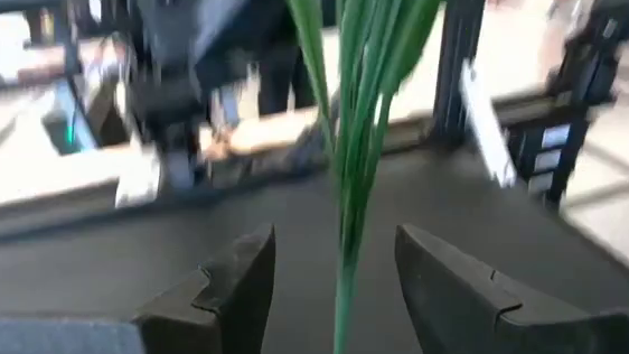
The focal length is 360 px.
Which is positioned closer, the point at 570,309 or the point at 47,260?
the point at 570,309

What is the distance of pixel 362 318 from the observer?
29.1 centimetres

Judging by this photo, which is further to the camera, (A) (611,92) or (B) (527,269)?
(A) (611,92)

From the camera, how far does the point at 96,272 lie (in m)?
0.353

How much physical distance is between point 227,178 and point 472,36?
0.342 meters

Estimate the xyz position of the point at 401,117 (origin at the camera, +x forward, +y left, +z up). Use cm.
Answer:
(54.5, -12.9, 8.9)

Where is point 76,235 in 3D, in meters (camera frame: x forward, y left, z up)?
(0.402, 0.270, -0.067)

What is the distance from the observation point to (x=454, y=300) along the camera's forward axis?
7.2cm

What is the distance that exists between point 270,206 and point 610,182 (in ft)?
6.330

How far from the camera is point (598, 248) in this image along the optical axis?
334 mm

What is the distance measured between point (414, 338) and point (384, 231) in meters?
0.121

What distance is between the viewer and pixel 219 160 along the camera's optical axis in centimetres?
47.2

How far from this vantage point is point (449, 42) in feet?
1.458

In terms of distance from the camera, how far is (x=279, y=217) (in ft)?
1.325

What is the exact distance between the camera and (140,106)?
0.359m

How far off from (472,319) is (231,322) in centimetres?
4.4

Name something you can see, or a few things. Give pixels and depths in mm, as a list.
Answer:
- hanging stems (358, 142): 90 mm

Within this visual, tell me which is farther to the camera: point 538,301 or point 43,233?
point 43,233
